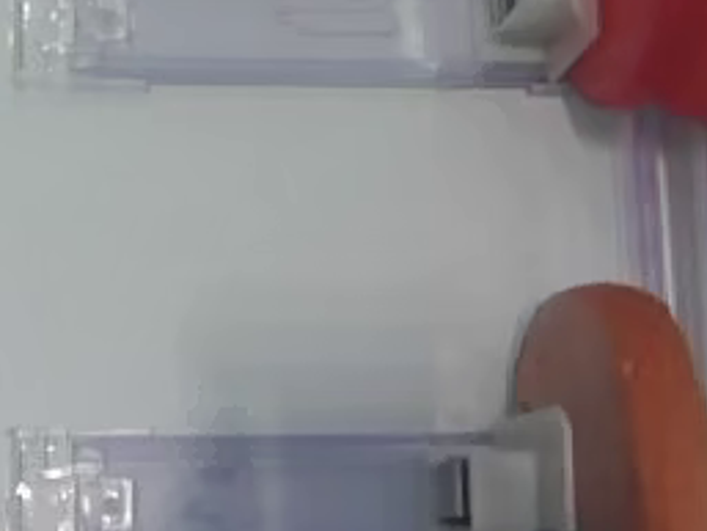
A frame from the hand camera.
sensor-to-spot at 356,306 distance: 356 mm.
the spot at 430,491 distance to camera: 346 mm.
the spot at 669,218 vs the spot at 636,482 closest: The spot at 636,482.
the spot at 342,78 distance to camera: 366 mm.
depth of the spot at 444,248: 363 mm.
